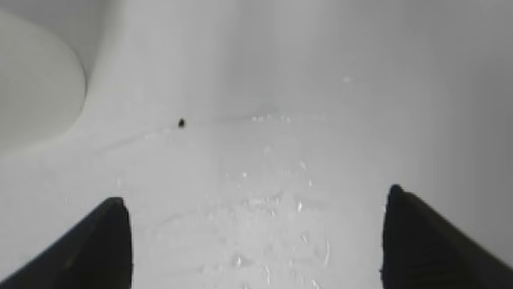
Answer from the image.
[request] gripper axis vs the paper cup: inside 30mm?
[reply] No.
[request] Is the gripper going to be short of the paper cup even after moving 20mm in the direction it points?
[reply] Yes.
